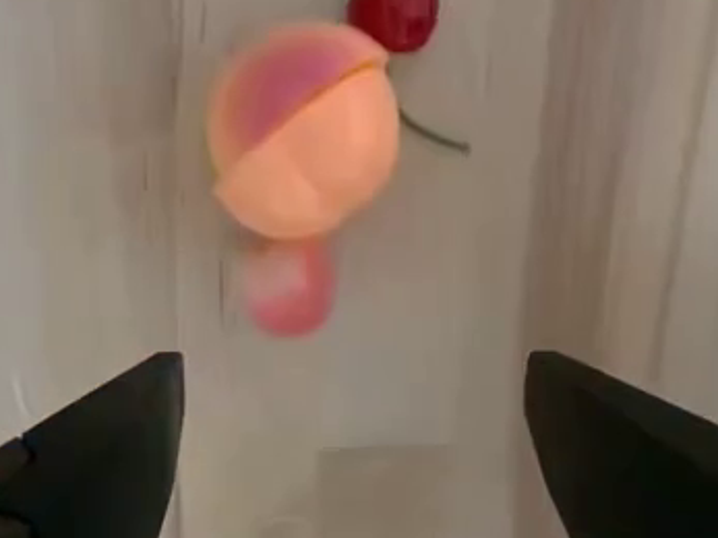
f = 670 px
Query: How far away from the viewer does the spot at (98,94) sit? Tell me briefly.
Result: 18.9 centimeters or so.
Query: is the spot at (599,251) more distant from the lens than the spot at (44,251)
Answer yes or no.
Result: Yes
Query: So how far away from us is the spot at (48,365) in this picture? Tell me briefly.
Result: It's 20.5 centimeters away.
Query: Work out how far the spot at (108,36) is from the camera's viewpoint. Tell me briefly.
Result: The spot at (108,36) sits about 18.6 centimeters away.
